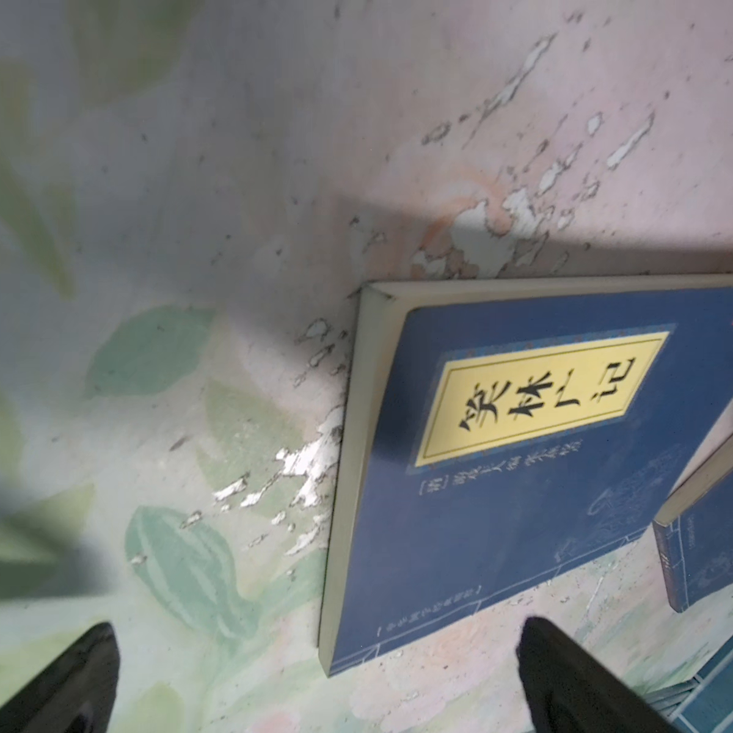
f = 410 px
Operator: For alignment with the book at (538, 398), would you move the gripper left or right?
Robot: Right!
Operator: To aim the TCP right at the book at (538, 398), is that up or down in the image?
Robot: Up from the camera's view.
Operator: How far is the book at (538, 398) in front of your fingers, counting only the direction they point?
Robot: 4.5 cm from the fingertips.
